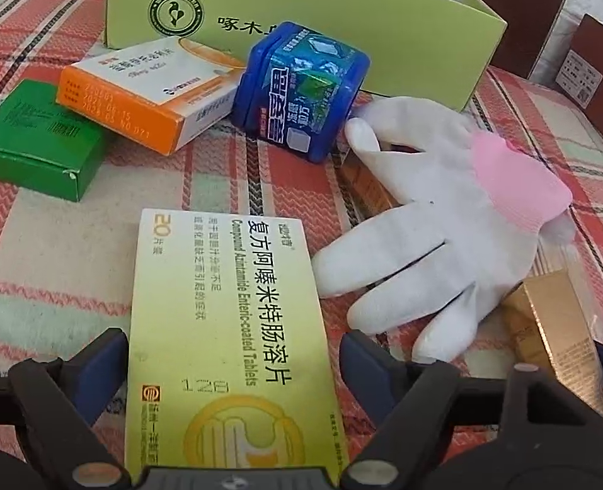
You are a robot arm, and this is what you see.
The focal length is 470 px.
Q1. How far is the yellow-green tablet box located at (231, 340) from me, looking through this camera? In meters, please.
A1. 0.141 m

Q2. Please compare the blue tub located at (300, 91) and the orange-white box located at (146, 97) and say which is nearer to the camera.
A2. the orange-white box

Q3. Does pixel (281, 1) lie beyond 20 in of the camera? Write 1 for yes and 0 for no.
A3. 0

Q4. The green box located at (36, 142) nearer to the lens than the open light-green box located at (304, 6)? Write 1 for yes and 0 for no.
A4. 1

